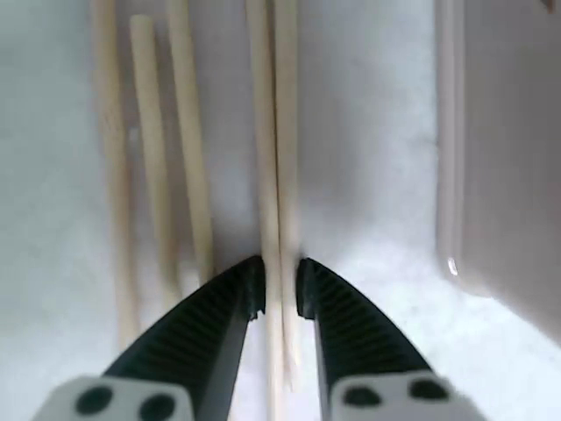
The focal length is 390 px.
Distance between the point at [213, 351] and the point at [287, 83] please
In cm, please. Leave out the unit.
8.2
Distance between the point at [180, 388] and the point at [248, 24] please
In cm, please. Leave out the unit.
10.4
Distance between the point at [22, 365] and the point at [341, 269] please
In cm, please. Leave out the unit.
12.3
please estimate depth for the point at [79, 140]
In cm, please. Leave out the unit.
12.8
